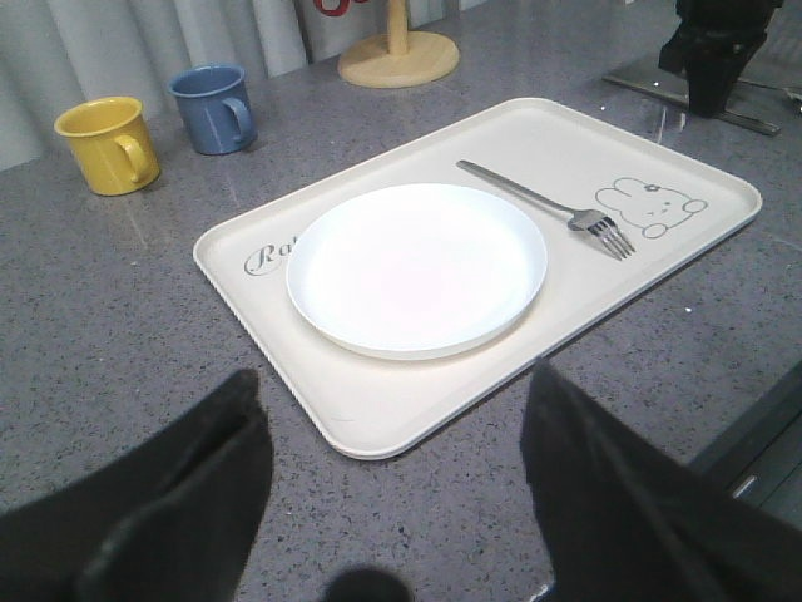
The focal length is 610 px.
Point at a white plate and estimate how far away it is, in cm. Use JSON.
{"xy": [414, 270], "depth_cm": 44.9}
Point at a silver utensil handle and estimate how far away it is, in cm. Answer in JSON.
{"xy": [469, 166], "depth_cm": 55.6}
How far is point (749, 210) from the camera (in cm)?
46.7
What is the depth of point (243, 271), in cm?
47.4
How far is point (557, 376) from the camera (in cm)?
10.2
